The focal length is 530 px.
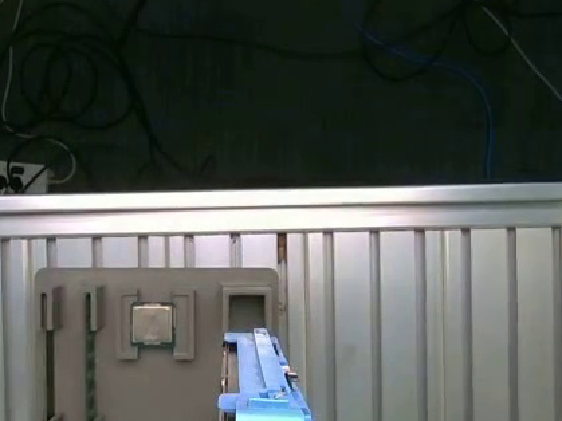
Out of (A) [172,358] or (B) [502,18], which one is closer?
(A) [172,358]

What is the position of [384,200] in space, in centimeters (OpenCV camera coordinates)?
(8.7, -0.8, 46.3)

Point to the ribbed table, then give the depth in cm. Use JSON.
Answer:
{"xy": [476, 345], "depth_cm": 46.3}

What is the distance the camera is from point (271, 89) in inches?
50.89

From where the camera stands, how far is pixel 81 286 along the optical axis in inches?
16.83

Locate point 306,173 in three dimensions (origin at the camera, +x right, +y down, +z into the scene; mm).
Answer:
(59, -87, 1291)

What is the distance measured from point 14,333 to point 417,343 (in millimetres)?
346

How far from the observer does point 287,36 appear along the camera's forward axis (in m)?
1.302

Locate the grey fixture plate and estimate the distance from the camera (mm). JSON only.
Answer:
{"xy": [75, 358], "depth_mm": 422}

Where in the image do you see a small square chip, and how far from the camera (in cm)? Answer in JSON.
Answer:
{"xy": [150, 322], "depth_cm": 42.1}

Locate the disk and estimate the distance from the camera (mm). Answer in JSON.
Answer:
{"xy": [260, 373], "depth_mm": 173}

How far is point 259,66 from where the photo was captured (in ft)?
4.239

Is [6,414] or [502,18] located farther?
[502,18]

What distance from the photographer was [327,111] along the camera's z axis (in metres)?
1.304

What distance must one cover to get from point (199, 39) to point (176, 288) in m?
0.982

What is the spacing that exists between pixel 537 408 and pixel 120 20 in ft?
3.890

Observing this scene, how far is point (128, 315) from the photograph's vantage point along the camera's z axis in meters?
0.422

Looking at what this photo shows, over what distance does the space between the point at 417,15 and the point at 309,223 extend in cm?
104.4

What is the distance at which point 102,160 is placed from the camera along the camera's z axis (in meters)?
1.248

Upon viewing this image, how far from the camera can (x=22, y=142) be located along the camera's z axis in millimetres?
1235
